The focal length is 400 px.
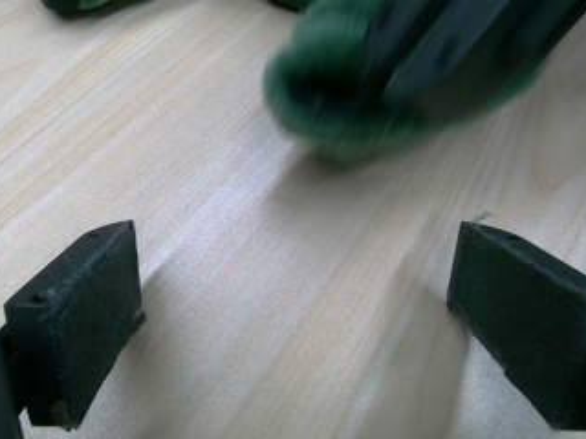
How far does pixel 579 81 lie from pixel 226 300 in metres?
0.147

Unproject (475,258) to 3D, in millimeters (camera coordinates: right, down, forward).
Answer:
(37, 8, 83)

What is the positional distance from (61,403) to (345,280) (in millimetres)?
72

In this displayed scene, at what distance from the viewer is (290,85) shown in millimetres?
93

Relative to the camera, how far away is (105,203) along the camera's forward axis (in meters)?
0.113

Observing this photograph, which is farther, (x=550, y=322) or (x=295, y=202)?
(x=295, y=202)

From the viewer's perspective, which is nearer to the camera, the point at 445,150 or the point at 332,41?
the point at 332,41

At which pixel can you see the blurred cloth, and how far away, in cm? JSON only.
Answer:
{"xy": [330, 110], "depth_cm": 8.9}

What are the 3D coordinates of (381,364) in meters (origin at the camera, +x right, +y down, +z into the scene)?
(0.021, 0.035, 0.099)

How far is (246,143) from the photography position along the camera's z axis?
0.416ft

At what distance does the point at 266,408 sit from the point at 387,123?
0.225 feet

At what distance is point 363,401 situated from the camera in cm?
9.4

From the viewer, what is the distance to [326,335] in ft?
0.331

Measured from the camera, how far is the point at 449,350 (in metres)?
0.102

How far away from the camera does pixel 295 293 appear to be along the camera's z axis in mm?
105

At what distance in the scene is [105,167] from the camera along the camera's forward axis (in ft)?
0.390

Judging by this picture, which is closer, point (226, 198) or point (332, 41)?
point (332, 41)
